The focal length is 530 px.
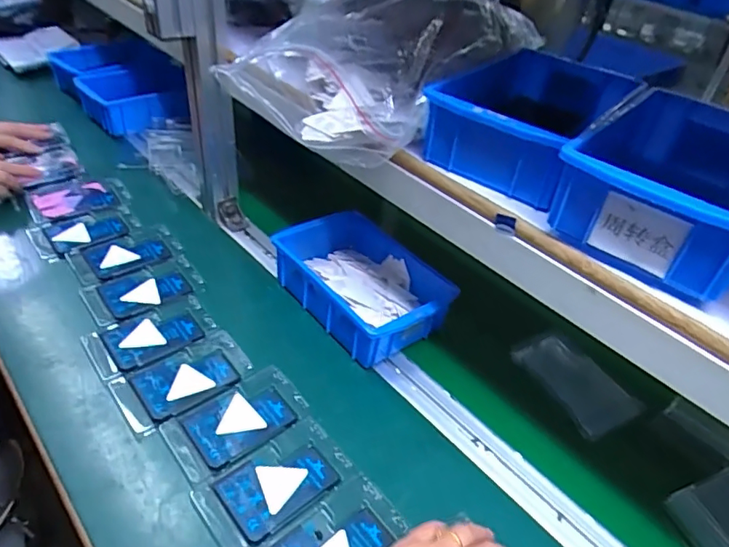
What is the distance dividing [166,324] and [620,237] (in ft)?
1.564

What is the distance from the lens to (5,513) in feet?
3.414

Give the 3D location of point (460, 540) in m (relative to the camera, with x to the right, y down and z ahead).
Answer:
(0.068, 0.189, 0.376)

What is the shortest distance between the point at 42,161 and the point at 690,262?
2.914 ft

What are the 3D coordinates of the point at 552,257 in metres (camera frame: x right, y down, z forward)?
(0.141, -0.012, 0.398)

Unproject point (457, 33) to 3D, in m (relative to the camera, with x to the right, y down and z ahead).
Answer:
(0.083, -0.214, 0.471)

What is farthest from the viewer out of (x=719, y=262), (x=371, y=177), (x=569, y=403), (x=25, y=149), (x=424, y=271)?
(x=25, y=149)

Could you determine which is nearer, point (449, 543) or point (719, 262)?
point (719, 262)

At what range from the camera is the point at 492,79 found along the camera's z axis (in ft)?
1.620

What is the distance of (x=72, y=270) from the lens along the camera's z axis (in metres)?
0.684

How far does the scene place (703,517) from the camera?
457mm

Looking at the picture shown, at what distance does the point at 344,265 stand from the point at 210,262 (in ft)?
0.662

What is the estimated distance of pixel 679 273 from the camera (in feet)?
1.112

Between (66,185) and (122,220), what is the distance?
12.2 centimetres

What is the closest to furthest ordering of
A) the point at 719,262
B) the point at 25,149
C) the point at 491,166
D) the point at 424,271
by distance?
the point at 719,262 < the point at 491,166 < the point at 424,271 < the point at 25,149

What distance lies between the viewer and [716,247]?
12.40 inches

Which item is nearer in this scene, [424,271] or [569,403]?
[569,403]

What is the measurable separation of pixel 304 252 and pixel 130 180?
15.16 inches

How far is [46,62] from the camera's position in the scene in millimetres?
1096

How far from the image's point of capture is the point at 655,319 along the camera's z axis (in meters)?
0.357

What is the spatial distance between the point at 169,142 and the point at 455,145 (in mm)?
662

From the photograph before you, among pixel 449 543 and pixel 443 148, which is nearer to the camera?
pixel 449 543

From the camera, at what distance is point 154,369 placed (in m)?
0.547
